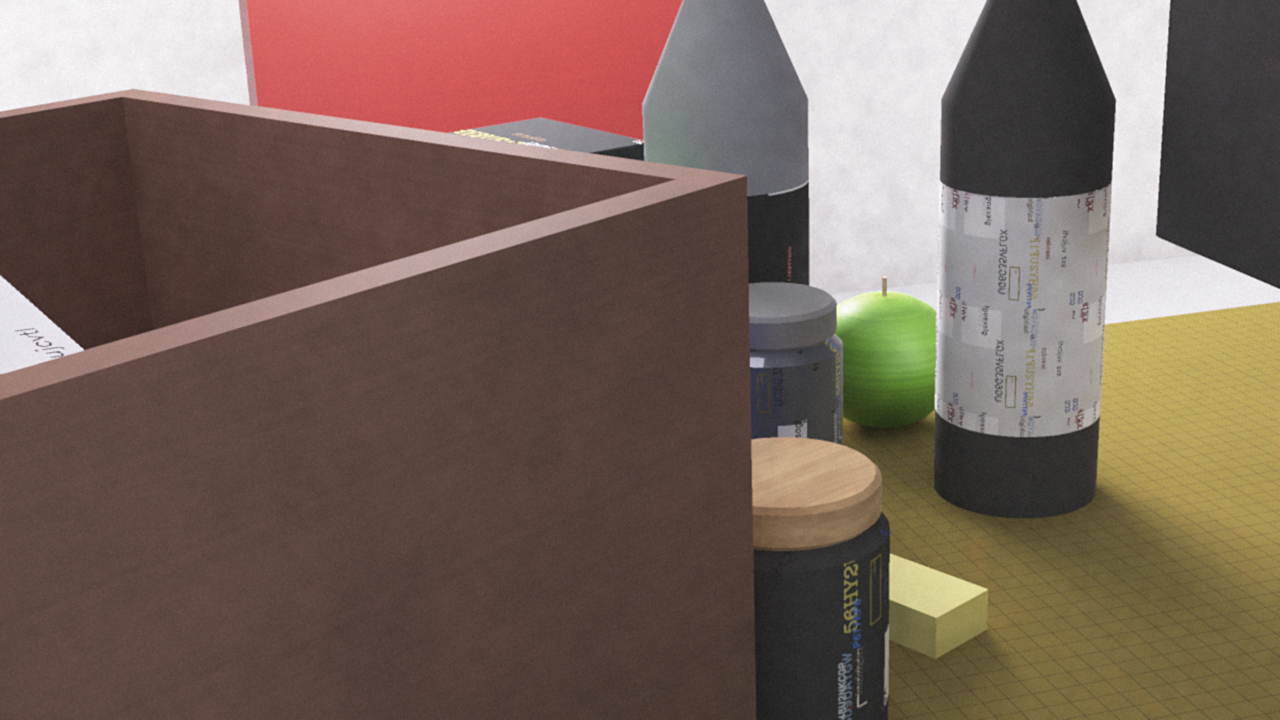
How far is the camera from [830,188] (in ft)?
10.910

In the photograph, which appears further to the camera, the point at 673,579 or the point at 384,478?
the point at 673,579

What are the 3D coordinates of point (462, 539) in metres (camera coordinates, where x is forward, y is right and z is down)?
(0.407, -0.043, 0.043)

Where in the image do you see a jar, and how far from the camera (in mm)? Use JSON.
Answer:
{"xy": [819, 582], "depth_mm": 539}

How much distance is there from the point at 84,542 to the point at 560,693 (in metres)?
0.155

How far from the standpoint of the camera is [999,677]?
63.8 cm

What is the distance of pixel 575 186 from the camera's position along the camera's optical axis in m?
0.491

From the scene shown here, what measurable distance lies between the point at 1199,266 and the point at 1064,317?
9.533ft

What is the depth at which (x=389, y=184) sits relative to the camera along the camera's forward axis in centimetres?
54.7

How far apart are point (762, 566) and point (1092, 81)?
30.5cm

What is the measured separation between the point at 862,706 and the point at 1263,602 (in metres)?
0.220

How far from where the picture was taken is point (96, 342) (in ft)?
2.127

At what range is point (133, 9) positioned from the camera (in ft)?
9.605

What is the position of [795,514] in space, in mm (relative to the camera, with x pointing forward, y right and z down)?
(534, 49, 49)

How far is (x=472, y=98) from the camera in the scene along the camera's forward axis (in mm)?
2017

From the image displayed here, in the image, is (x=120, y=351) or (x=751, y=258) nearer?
(x=120, y=351)

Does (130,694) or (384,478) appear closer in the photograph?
(130,694)

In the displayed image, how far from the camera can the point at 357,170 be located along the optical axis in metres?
0.556
